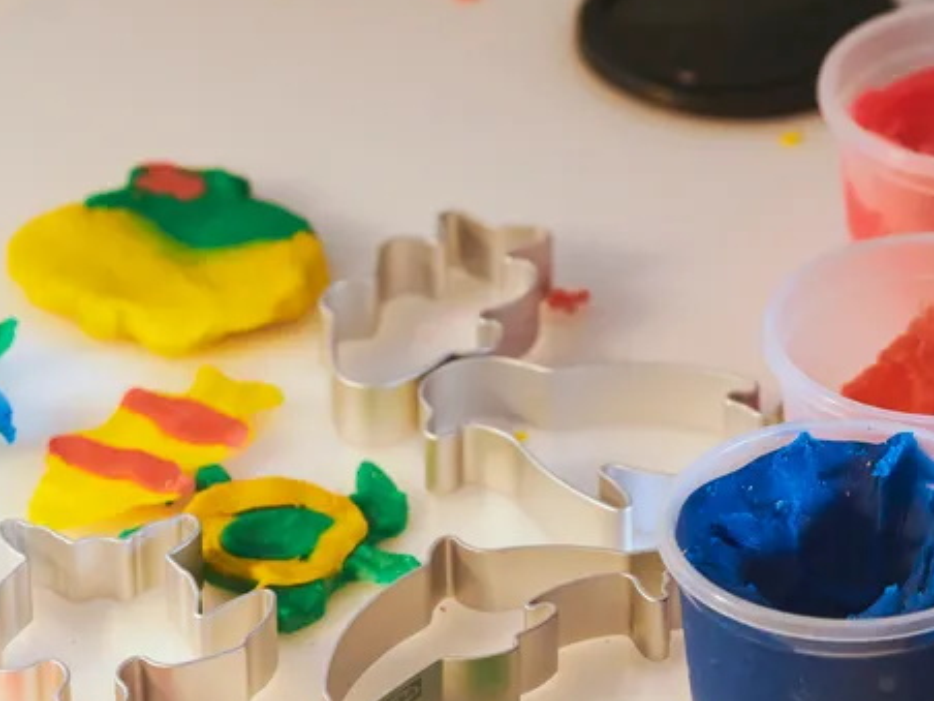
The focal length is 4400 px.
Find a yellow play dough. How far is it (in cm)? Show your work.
Location: (162, 280)
Edge pixels: (9, 261), (321, 296)
Size in the image = sqrt((321 - 9)^2 + (296 - 261)^2) = 314 px
Physical size ≈ 6.9 cm
Depth = focal length * physical size / size in the image = 4400 * 6.9 / 314 = 96.7 cm
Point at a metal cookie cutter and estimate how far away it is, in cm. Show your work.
Location: (561, 406)
Edge pixels: (424, 437), (765, 418)
Size in the image = sqrt((765 - 424)^2 + (437 - 418)^2) = 342 px
Physical size ≈ 7.3 cm
Depth = focal length * physical size / size in the image = 4400 * 7.3 / 342 = 93.9 cm
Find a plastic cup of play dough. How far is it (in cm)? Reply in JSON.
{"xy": [833, 662], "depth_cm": 83.5}
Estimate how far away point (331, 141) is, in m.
1.035
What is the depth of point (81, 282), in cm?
97.2
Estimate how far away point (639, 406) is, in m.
0.953
